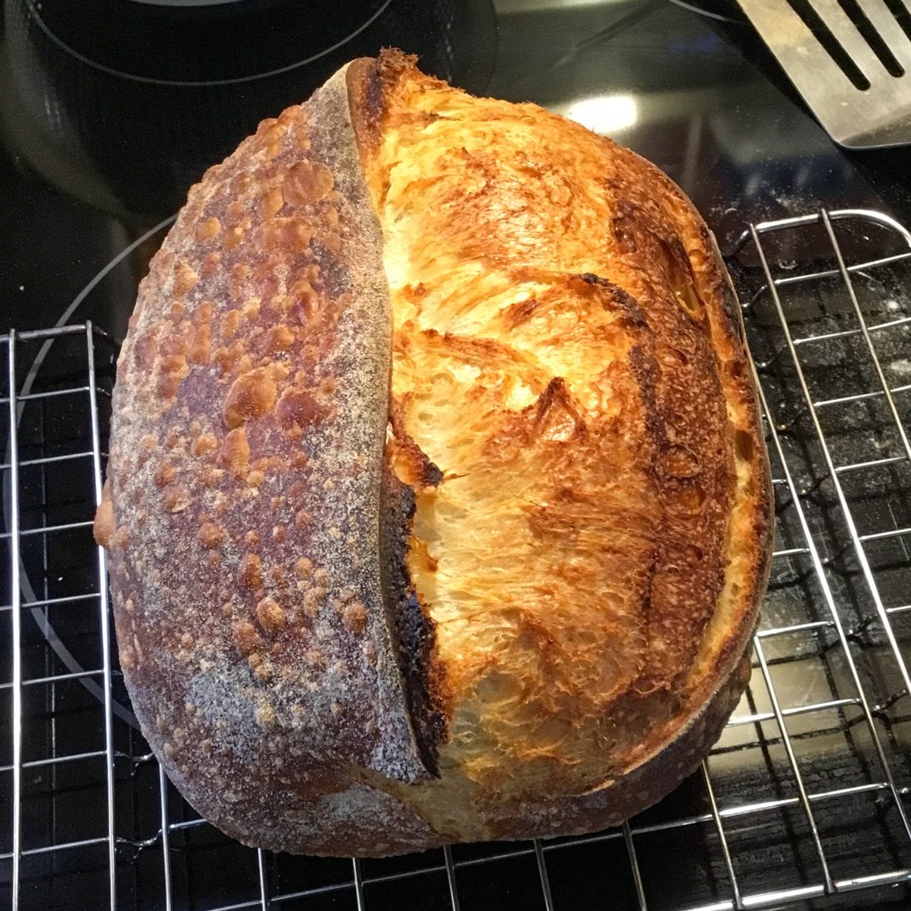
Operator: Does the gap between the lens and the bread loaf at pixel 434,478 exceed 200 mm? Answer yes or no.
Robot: Yes.
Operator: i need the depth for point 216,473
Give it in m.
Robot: 0.432
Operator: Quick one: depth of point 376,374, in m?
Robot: 0.424
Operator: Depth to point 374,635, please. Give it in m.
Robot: 0.403
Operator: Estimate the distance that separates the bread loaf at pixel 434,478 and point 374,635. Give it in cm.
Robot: 4.9
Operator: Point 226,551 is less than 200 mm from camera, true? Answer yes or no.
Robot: No.
